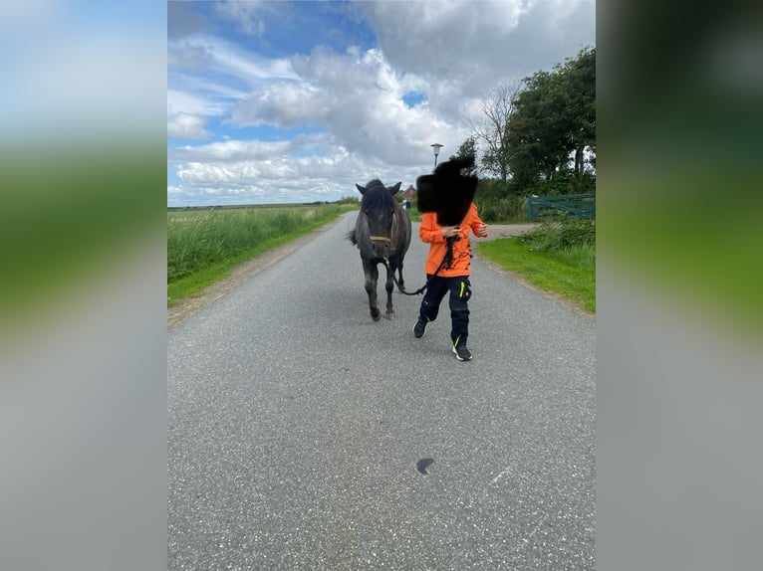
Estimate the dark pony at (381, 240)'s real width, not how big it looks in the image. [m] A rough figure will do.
~0.5m.
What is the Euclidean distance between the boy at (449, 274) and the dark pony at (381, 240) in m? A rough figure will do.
~0.7m.
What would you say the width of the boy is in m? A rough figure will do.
~0.3m.
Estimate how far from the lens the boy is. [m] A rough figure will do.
~3.0m.
